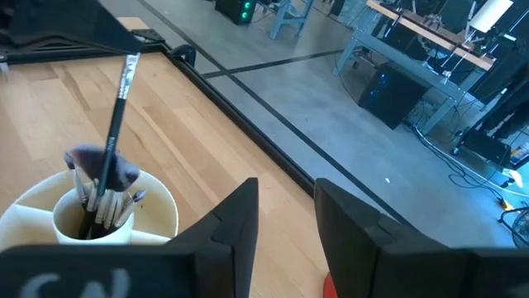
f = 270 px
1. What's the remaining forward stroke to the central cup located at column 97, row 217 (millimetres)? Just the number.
118
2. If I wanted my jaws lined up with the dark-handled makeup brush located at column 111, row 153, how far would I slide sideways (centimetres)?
left: 14.4
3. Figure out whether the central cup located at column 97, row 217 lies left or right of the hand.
left
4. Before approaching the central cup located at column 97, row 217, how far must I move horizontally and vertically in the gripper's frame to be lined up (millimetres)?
left: 167 / down: 95
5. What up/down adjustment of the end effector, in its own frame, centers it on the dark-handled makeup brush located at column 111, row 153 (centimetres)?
down: 3.2
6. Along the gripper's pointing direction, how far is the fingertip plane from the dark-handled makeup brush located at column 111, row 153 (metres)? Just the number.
0.122
